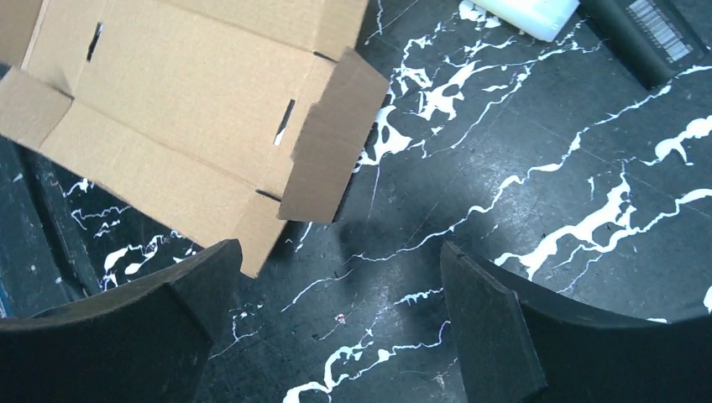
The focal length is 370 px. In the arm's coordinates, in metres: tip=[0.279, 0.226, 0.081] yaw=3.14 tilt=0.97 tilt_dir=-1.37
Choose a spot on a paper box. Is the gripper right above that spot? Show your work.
Paper box: pixel (201, 101)
Going straight down, the gripper lands at: (373, 243)
Gap right in the image ≈ -0.114 m
Gap up in the image ≈ 0.094 m
Image right, in the arm's axes = (cos(yaw), sin(yaw)) = (cos(3.14), sin(3.14)) = (-1.000, 0.002)
Image up, in the arm's axes = (-sin(yaw), cos(yaw)) = (-0.002, -1.000)
Move = gap right × image right + gap up × image up = -0.114 × (-1.000, 0.002) + 0.094 × (-0.002, -1.000) = (0.114, -0.094) m
New position = tip + move = (0.279, 0.226) + (0.114, -0.094) = (0.393, 0.132) m
Length of the move = √(0.114² + (-0.094)²) = 0.148 m
Lined up (within 0.02 m)? 0.148 ≥ 0.02, so no
